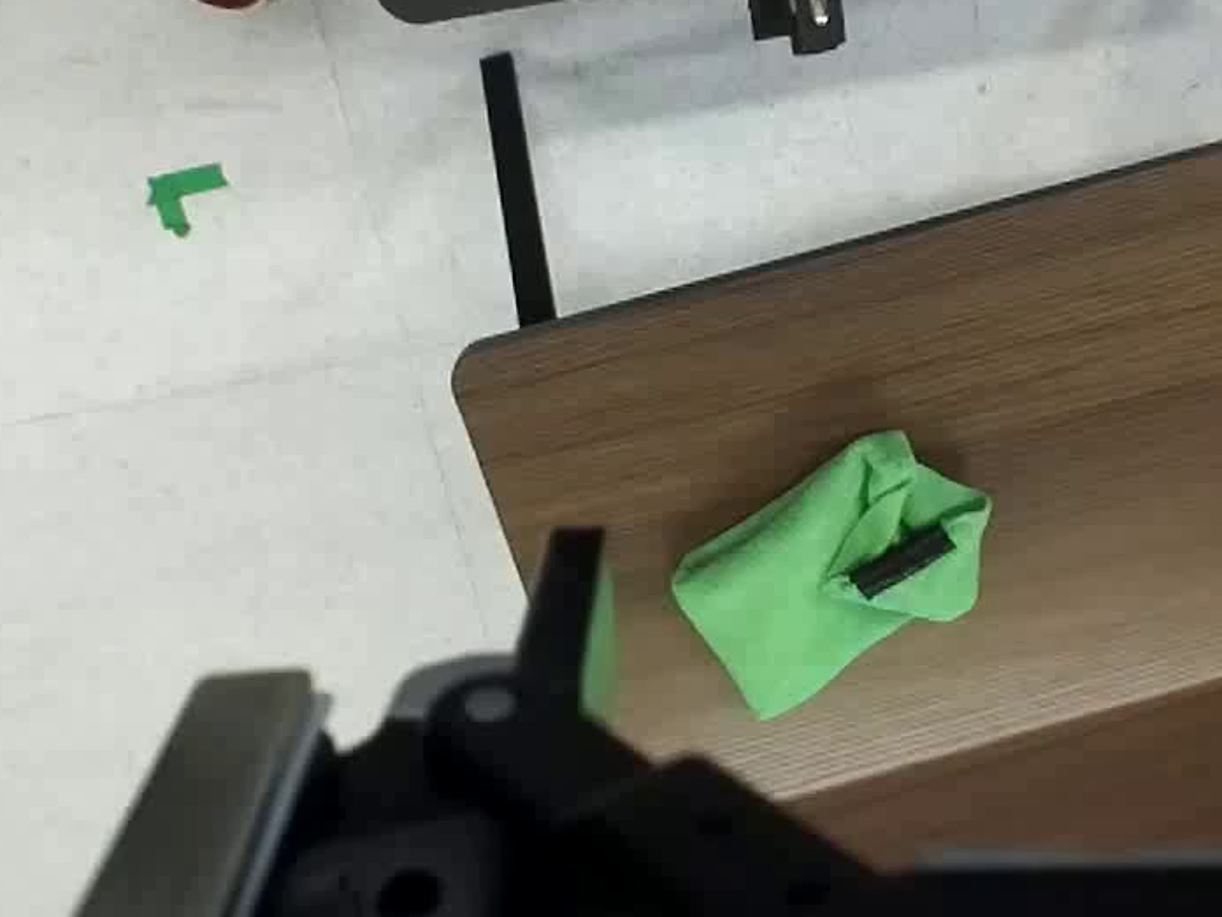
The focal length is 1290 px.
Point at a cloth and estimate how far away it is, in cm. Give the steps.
Pixel: (796, 591)
Endpoints: (717, 656), (968, 488)
Size in pixels = √((968 - 717)² + (656 - 488)²) = 302 px
Actual size ≈ 15.3 cm
Distance from the camera = focal length × actual size / size in pixels = 1290 × 15.3 / 302 = 65.4 cm
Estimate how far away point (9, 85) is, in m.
1.201
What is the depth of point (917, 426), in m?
0.628
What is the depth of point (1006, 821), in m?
0.719
